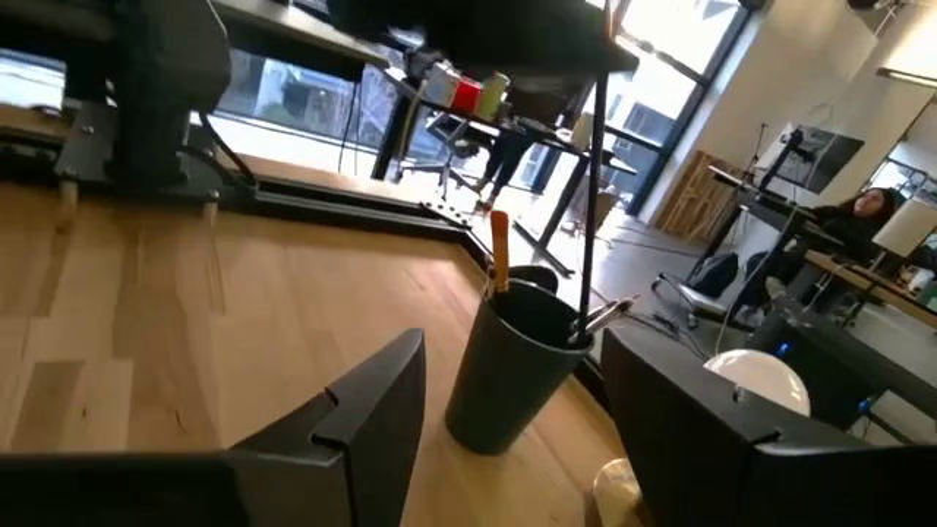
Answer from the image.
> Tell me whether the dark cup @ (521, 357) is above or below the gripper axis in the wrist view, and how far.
Approximately 9.9 cm down.
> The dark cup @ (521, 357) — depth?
It's about 28.8 cm away.
